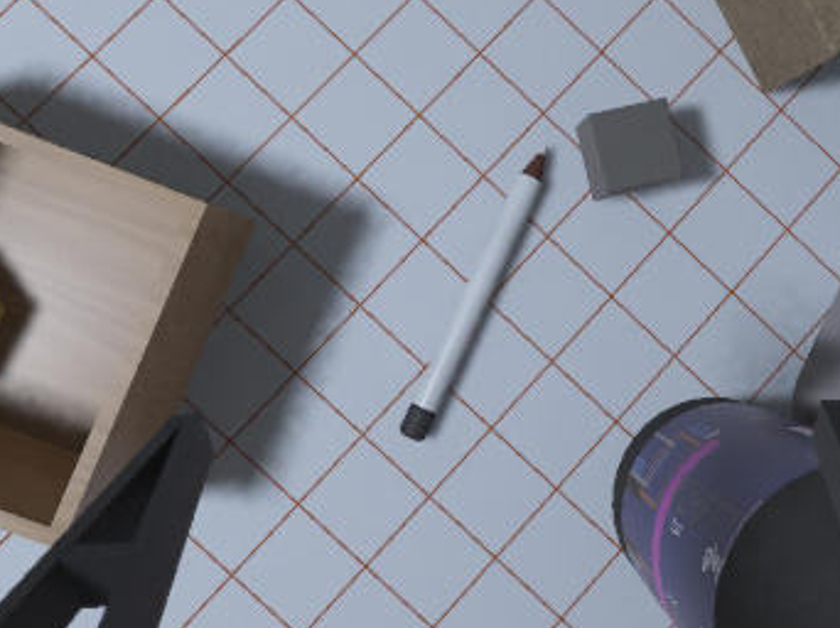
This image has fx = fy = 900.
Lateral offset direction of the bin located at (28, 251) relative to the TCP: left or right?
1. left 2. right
1
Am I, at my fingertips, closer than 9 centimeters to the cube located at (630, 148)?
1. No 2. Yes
1
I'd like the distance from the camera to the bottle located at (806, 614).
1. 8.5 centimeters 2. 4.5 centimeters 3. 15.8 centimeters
3
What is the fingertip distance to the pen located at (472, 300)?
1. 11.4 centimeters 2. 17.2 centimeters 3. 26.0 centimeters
2
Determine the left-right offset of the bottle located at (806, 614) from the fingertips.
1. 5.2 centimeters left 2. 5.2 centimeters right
2
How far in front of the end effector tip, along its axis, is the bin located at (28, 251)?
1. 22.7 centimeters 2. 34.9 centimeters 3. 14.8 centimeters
3
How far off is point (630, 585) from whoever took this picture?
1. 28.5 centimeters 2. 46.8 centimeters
1
